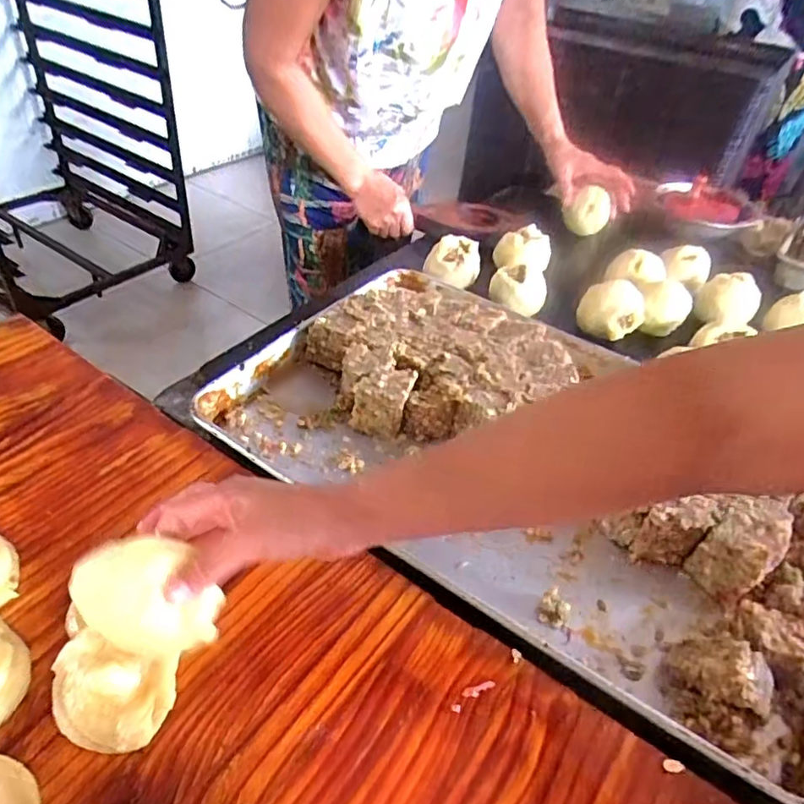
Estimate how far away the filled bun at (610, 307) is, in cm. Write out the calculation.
Edges: (576, 311), (645, 310)
Physical size ≈ 9.4 cm
Apparent size = √((645 − 576)² + (311 − 310)²) = 69 px
Focal length ≈ 580 px
Distance = focal length × physical size / apparent size = 580 × 9.4 / 69 = 79.0 cm
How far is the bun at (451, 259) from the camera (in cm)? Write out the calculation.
Edges: (423, 264), (480, 264)
Physical size ≈ 8.3 cm
Apparent size = 480 − 423 = 57 px
Distance = focal length × physical size / apparent size = 580 × 8.3 / 57 = 84.5 cm
